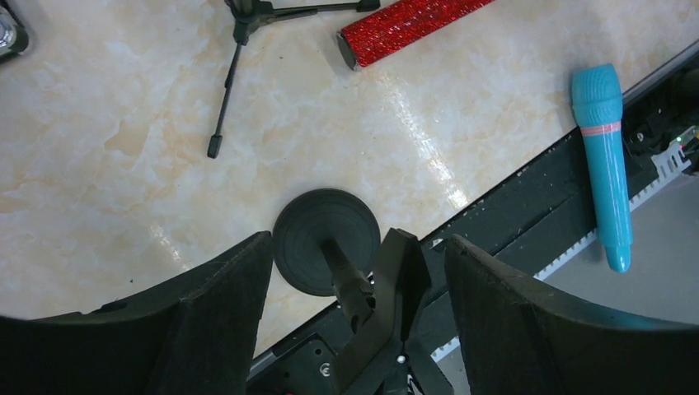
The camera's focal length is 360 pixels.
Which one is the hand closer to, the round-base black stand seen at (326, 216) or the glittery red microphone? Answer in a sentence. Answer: The round-base black stand is nearer.
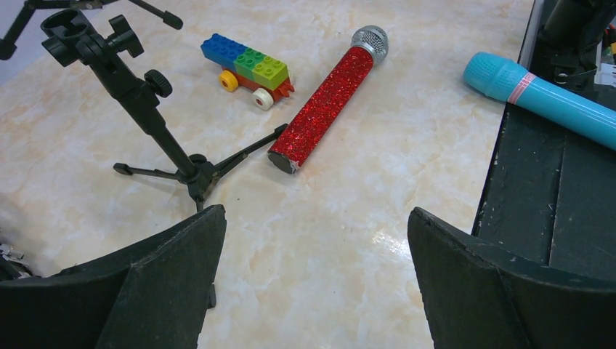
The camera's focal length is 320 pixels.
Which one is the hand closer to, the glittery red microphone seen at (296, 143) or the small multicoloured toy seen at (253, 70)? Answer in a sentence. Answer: The glittery red microphone is nearer.
